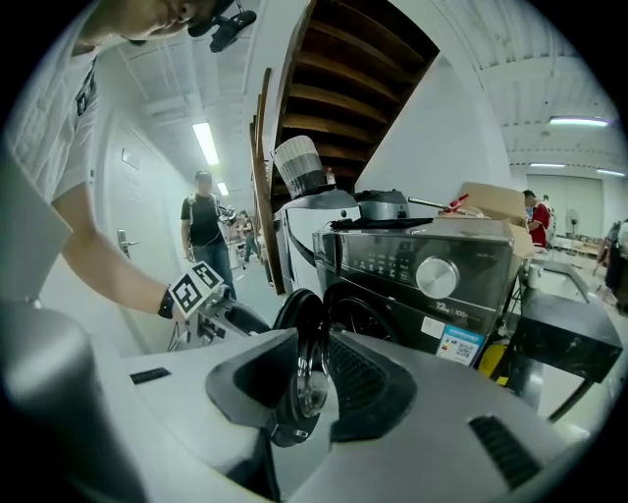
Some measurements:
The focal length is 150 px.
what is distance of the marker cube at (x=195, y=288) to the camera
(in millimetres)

205

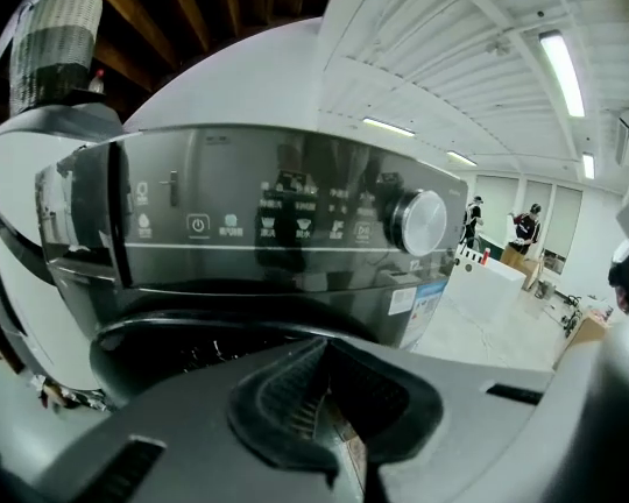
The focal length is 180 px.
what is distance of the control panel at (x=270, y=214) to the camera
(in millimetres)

148

